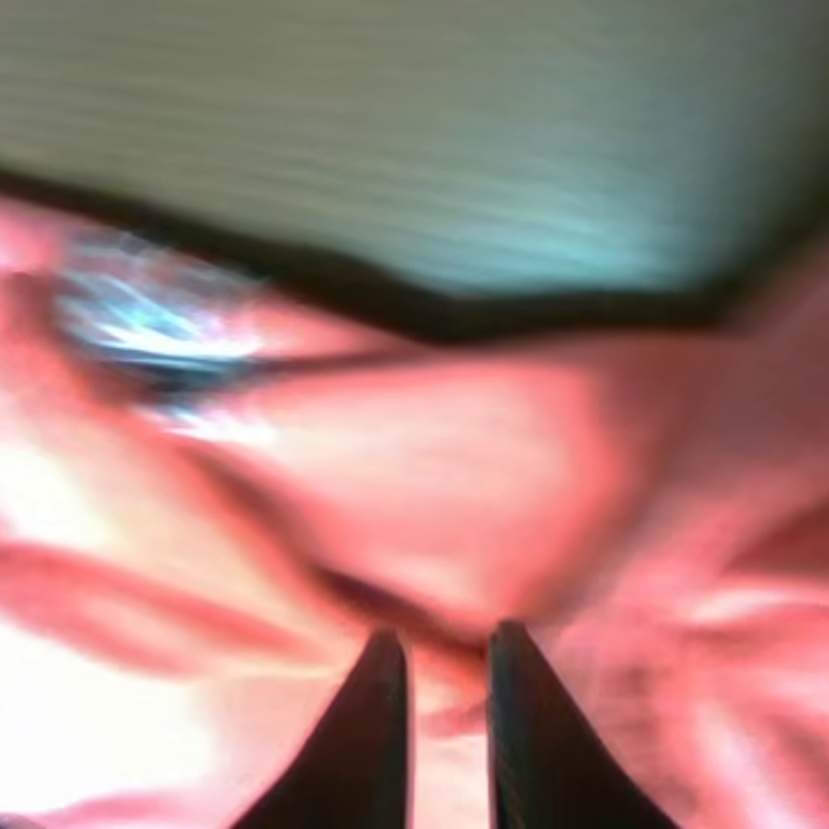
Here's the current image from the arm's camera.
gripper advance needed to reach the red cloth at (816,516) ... 43 mm
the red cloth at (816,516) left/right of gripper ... Right
